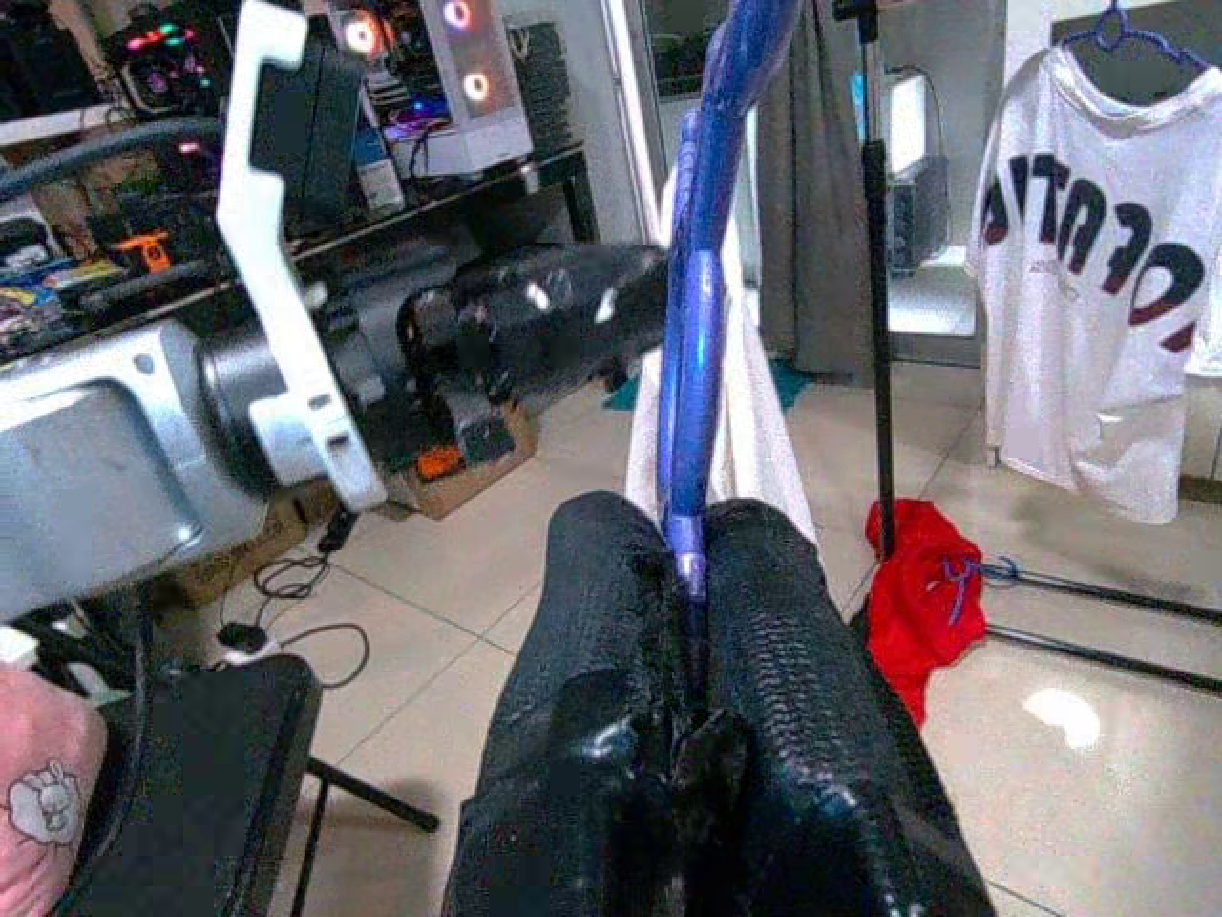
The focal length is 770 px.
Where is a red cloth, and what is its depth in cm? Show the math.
Pixel: (927, 616)
Edges: (869, 610), (981, 615)
Span in the image = sqrt((981 - 869)^2 + (615 - 610)^2) = 112 px
Real span: about 15.4 cm
Distance = focal length * real span / span in the image = 770 * 15.4 / 112 = 105.9 cm
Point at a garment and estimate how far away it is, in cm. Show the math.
Pixel: (1096, 239)
Edges: (1095, 88), (1095, 497)
Span in the image = 497 - 88 = 409 px
Real span: about 44.4 cm
Distance = focal length * real span / span in the image = 770 * 44.4 / 409 = 83.6 cm
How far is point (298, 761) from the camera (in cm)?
80.9
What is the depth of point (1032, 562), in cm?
119.1
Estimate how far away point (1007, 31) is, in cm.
110.6
